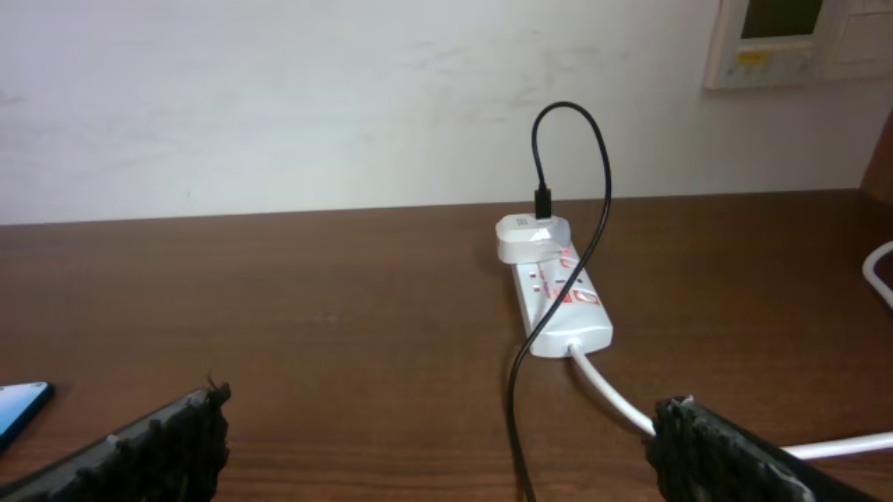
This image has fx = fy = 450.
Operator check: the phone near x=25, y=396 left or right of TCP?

left

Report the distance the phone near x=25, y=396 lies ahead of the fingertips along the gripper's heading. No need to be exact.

19 centimetres

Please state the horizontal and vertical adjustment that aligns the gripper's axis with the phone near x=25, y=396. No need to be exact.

left 31 centimetres, down 17 centimetres

